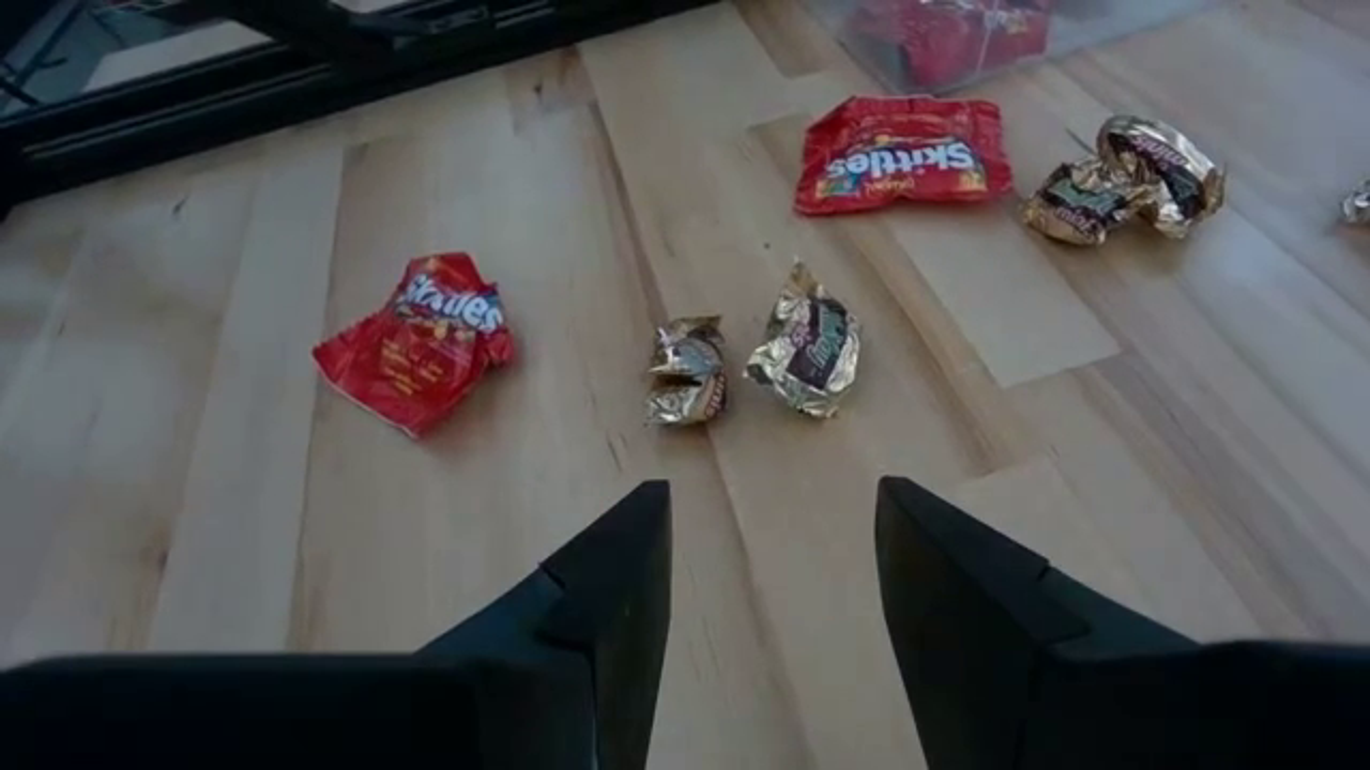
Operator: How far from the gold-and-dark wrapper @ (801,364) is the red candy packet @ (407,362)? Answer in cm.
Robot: It comes to 14.2 cm.
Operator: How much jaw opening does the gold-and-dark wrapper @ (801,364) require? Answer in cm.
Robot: Roughly 3.1 cm.
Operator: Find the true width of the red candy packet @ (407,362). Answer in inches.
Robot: 2.6 in or so.
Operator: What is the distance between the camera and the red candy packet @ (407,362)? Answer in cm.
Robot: Looks like 25.2 cm.
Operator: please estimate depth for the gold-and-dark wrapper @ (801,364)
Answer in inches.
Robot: 8.5 in or so.
